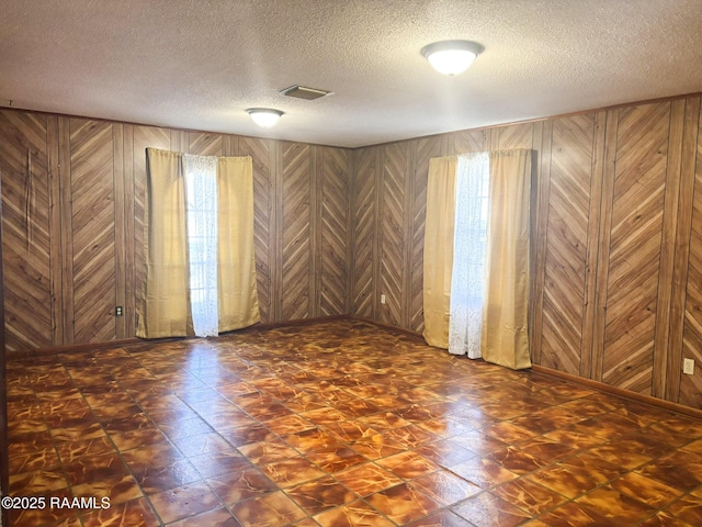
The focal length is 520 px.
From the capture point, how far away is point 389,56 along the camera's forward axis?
126 inches

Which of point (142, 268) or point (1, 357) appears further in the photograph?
point (142, 268)

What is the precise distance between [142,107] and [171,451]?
3.17 m

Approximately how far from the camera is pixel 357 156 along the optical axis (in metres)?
7.30

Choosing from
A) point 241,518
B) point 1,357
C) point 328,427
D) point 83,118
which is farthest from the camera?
point 83,118

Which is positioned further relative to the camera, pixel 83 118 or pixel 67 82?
pixel 83 118

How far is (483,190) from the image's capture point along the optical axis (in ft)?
18.1

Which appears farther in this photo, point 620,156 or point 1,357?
point 620,156

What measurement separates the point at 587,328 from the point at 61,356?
5.14 meters

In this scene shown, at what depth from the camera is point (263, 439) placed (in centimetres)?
339

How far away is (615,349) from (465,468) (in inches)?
85.9

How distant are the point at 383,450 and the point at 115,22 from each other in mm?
2884

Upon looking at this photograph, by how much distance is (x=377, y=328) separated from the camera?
691cm

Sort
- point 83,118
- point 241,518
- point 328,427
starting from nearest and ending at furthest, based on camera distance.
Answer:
point 241,518, point 328,427, point 83,118

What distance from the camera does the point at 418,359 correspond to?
215 inches

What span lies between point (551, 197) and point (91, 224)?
4723mm

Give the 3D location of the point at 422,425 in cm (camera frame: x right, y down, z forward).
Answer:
(51, 115, 369)

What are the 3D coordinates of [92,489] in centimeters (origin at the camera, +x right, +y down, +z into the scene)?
(-136, 119, 272)

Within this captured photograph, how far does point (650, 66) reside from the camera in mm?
3279

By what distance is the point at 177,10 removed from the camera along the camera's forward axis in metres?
2.58

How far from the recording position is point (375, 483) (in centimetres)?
284

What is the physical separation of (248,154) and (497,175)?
307 cm

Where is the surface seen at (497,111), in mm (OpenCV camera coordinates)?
(1331, -1381, 4707)
